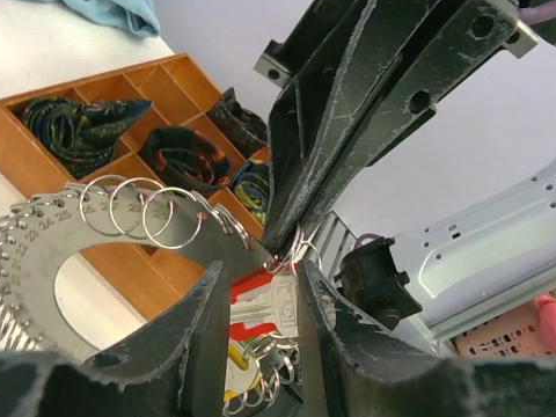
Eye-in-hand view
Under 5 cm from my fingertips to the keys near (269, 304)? Yes.
